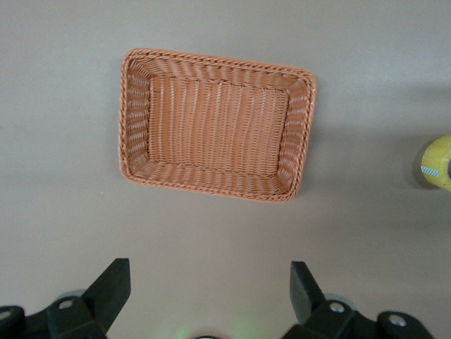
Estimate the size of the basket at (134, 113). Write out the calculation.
Real size: about 34.3 cm
Edge pixels: (119, 113), (308, 138)
Size in the image = sqrt((308 - 119)^2 + (138 - 113)^2) = 191 px
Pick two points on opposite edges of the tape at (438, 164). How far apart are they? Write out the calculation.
Real size: about 9.1 cm
Edge pixels: (435, 140), (435, 186)
Size in the image = 186 - 140 = 46 px
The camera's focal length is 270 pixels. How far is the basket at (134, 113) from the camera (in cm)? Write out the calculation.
Distance = focal length * real size / size in the image = 270 * 34.3 / 191 = 48.5 cm
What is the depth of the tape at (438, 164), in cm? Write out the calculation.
Distance = focal length * real size / size in the image = 270 * 9.1 / 46 = 53.4 cm
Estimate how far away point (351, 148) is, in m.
0.552
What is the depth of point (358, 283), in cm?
62.0
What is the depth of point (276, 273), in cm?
62.2
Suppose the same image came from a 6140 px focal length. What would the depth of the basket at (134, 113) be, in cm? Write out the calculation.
Distance = focal length * real size / size in the image = 6140 * 34.3 / 191 = 1102.6 cm
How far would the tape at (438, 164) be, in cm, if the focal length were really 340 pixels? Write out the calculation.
Distance = focal length * real size / size in the image = 340 * 9.1 / 46 = 67.3 cm
